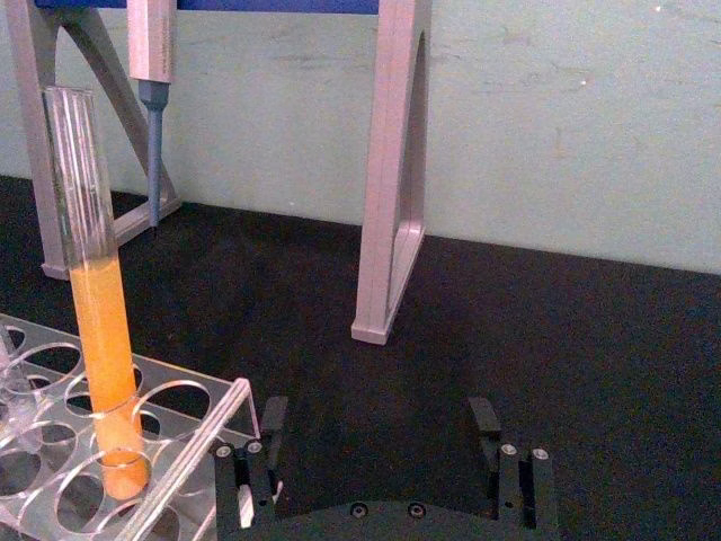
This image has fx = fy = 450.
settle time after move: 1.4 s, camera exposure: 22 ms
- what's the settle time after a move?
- the settle time after a move is 1.4 s.
- Less than 10 cm from the camera: is that where the tube at (99, 327) is?
- no
- What's the camera depth reading for point (681, 436) (cm)?
- 25.3 cm
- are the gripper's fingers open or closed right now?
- open, fingers apart
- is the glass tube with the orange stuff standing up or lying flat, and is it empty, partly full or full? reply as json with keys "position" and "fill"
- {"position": "standing up", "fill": "partly full"}
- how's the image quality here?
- it's a bit grainy, with visible noise on the dark surface.
